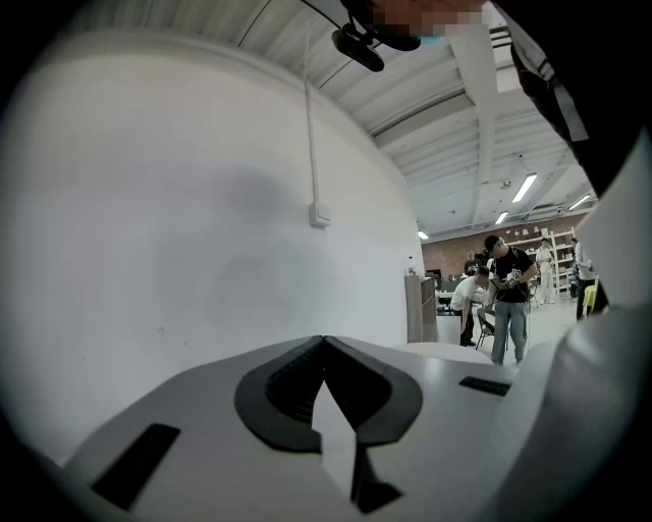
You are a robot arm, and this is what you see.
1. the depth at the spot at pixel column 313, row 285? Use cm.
57.3 cm
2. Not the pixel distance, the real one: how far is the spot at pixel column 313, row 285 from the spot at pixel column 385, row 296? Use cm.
62.2 cm
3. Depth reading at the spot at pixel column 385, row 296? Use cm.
97.6 cm
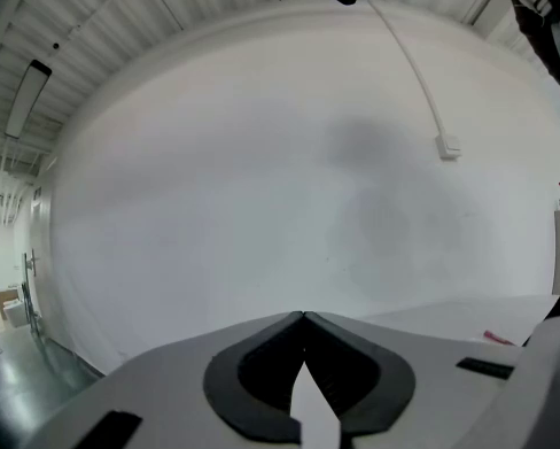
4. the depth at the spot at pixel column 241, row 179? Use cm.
62.5 cm
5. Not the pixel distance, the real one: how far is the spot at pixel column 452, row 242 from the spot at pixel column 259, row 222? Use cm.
71.2 cm
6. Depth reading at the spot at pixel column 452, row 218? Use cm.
45.0 cm
